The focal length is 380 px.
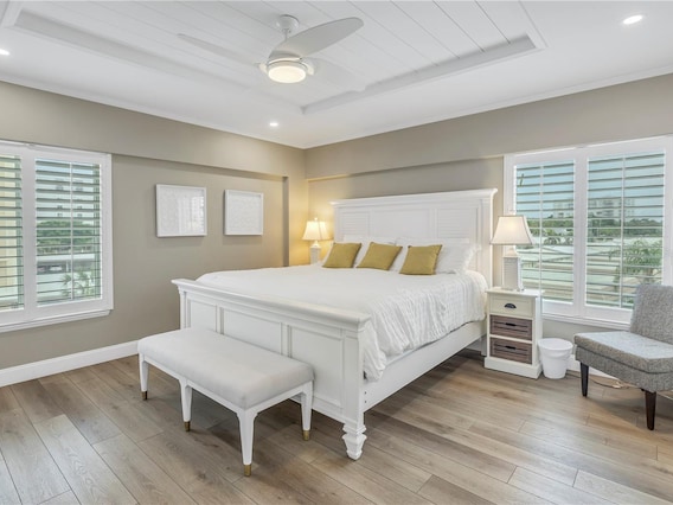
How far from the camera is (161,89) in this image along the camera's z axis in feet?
11.3

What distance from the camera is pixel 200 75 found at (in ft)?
10.8

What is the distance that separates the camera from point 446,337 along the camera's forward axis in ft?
10.7

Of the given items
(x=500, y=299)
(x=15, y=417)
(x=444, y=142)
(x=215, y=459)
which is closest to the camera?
(x=215, y=459)

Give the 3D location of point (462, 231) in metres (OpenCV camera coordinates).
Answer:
(1.40, -0.23, 4.26)

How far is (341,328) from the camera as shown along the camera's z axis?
2.24 m

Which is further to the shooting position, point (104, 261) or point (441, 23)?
point (104, 261)

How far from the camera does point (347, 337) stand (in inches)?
87.6

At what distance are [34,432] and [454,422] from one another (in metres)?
2.79

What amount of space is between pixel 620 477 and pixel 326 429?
5.37ft

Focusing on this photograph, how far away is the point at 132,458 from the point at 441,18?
3.30m

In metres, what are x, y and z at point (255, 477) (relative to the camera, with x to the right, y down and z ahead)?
(-0.44, 1.20, 2.03)

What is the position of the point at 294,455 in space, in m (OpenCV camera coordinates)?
(-0.25, 1.19, 2.23)

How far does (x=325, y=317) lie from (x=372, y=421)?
914mm

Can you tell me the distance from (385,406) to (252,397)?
1.24 meters

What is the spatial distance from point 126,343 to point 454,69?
411 centimetres

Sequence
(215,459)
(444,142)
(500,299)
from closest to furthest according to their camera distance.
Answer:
1. (215,459)
2. (500,299)
3. (444,142)

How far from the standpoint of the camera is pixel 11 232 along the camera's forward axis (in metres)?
3.19

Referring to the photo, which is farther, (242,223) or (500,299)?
(242,223)

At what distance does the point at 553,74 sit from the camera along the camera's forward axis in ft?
10.5

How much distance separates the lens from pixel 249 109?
4056 mm

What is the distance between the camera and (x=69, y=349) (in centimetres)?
358

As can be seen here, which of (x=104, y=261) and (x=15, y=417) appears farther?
(x=104, y=261)
